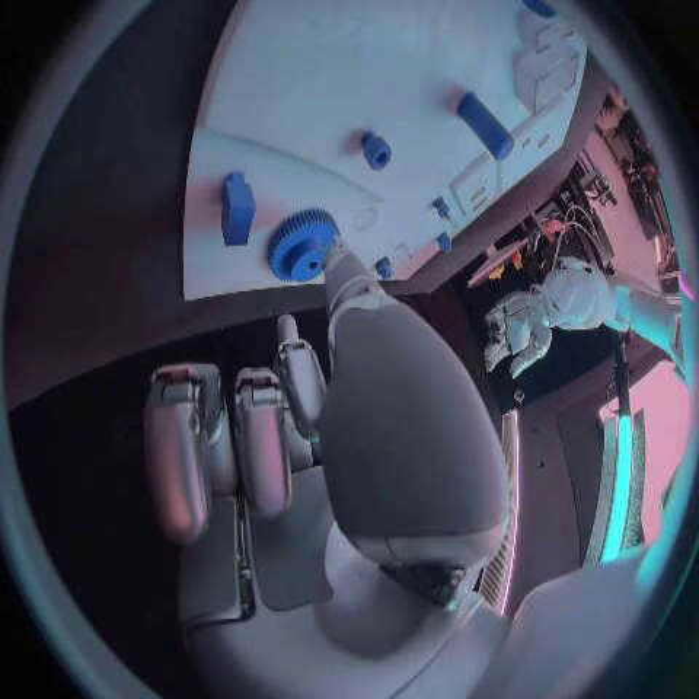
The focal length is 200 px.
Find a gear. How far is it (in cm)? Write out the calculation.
Position in the image: (302, 245)
Endpoints: (284, 279), (317, 208)
Size in the image = √((317 − 284)² + (279 − 208)²) = 78 px
Physical size ≈ 5.2 cm
Distance from the camera = focal length × physical size / size in the image = 200 × 5.2 / 78 = 13.3 cm
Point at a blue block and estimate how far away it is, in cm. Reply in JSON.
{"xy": [236, 208], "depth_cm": 7.1}
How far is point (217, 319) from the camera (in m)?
0.19
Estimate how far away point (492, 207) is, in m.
0.26
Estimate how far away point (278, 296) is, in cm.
22.7
